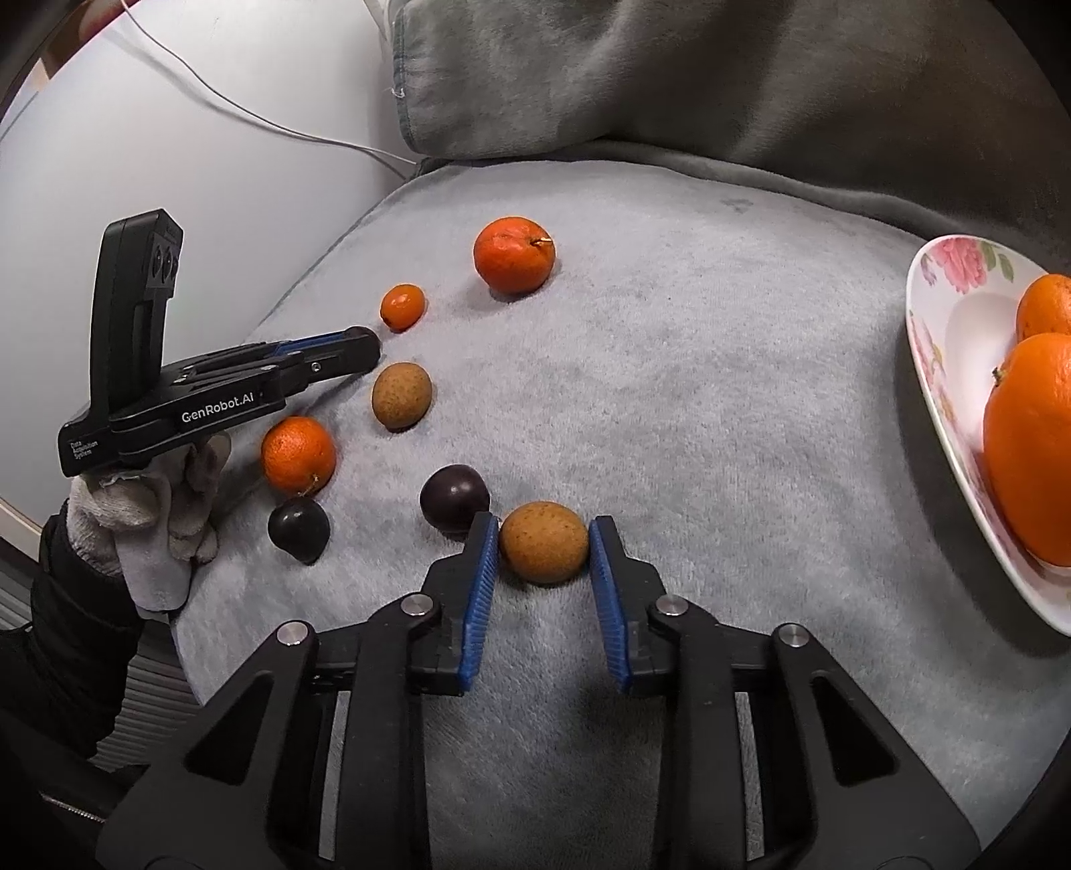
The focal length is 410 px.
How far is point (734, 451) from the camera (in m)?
0.125
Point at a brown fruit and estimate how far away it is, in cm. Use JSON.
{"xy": [544, 541], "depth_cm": 11.2}
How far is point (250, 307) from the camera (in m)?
0.314
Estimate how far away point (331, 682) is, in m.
0.061
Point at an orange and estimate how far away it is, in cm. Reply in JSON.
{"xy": [298, 454], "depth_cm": 15.8}
